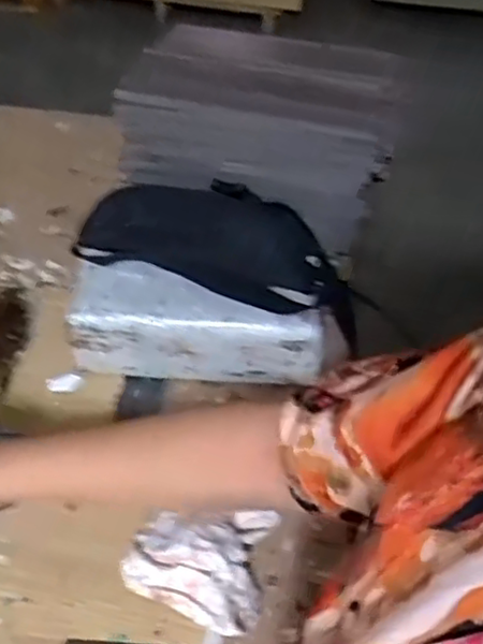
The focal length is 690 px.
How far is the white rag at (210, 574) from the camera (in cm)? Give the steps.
Endpoints: (123, 582), (280, 517)
Actual span ≈ 15.8 cm
Apparent span = √((280 - 123)² + (582 - 517)²) = 170 px
Distance from the camera = focal length × actual span / apparent span = 690 × 15.8 / 170 = 64.1 cm
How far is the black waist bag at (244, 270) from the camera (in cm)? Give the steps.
Endpoints: (93, 207), (379, 309)
Actual span ≈ 35.1 cm
Apparent span = √((379 - 93)² + (309 - 207)²) = 304 px
Distance from the camera = focal length × actual span / apparent span = 690 × 35.1 / 304 = 79.7 cm
